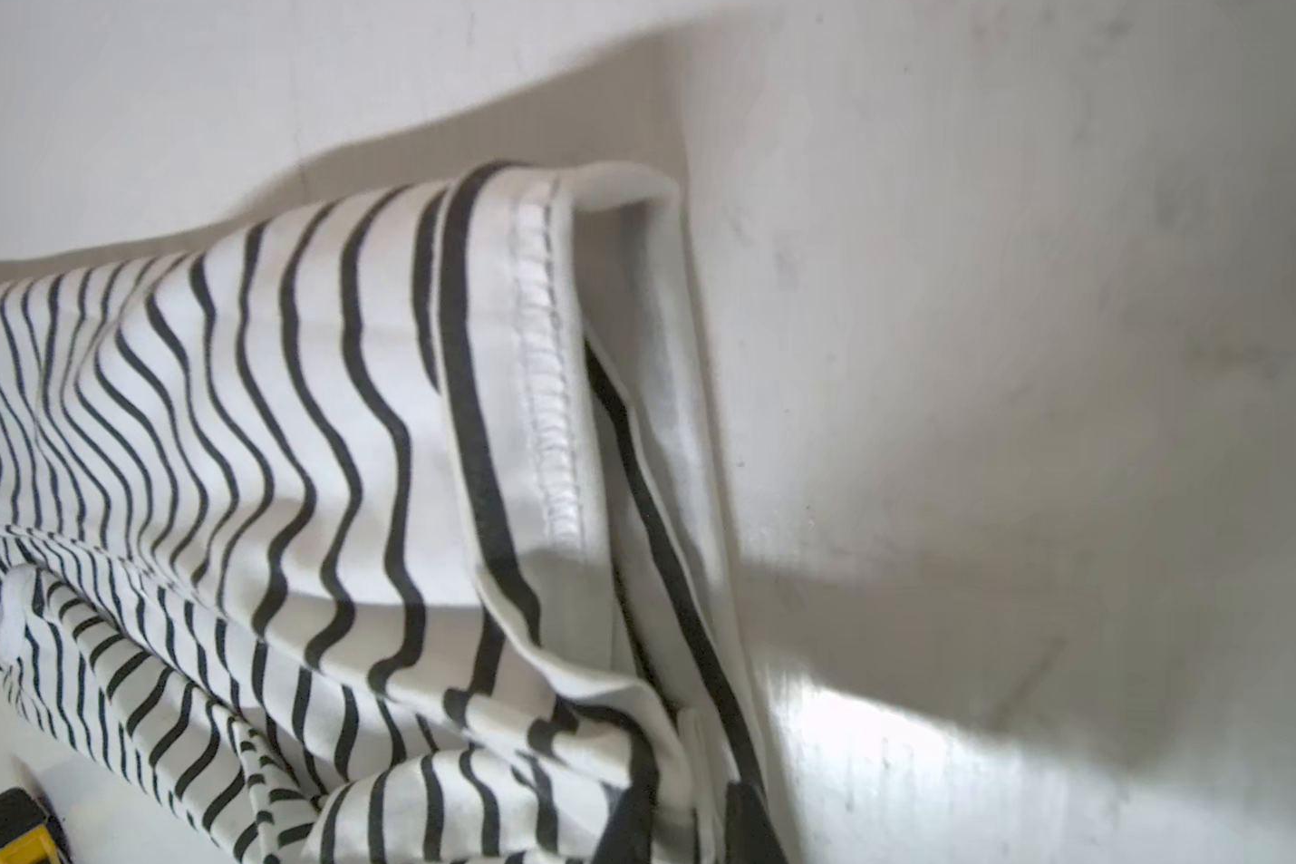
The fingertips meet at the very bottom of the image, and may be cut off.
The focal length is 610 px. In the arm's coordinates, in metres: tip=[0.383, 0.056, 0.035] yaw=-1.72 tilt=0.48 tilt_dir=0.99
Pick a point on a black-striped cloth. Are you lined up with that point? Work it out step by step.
Black-striped cloth: at (274, 475)
Going straight down, the gripper lands at: (695, 794)
Offset right in the picture ≈ -0.111 m
Offset up in the picture ≈ 0.037 m
Picture right, in the arm's axes = (cos(yaw), sin(yaw)) = (cos(-1.72), sin(-1.72)) = (-0.149, -0.989)
Picture up, in the arm's axes = (-sin(yaw), cos(yaw)) = (0.989, -0.149)
Move = offset right × picture right + offset up × picture up = -0.111 × (-0.149, -0.989) + 0.037 × (0.989, -0.149) = (0.053, 0.104) m
New position = tip + move = (0.383, 0.056) + (0.053, 0.104) = (0.436, 0.160) m
Length of the move = √(0.053² + 0.104²) = 0.117 m
Lined up (within 0.02 m)? 0.117 ≥ 0.02, so no
